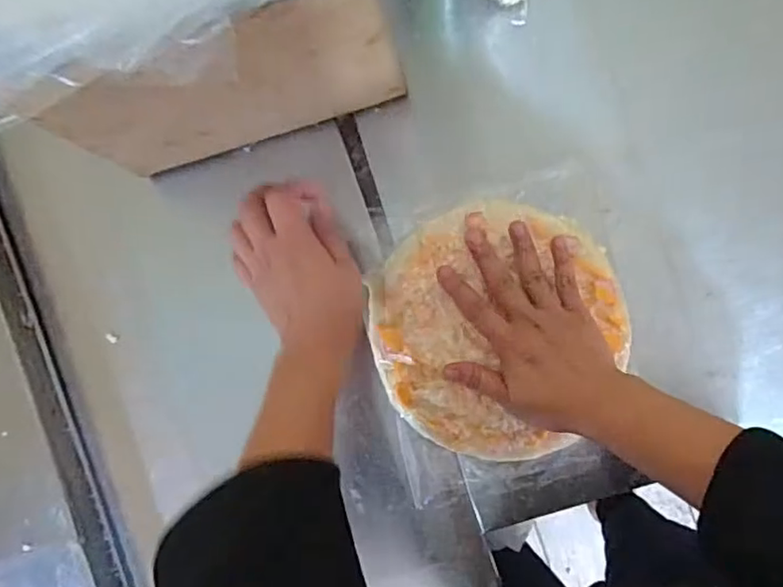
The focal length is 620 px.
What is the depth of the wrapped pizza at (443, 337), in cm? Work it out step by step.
Opposite edges: (368, 331), (632, 331)
Physical size ≈ 20.2 cm
Size in the image = 632 − 368 = 264 px
Depth = focal length × physical size ÷ size in the image = 620 × 20.2 ÷ 264 = 47.4 cm
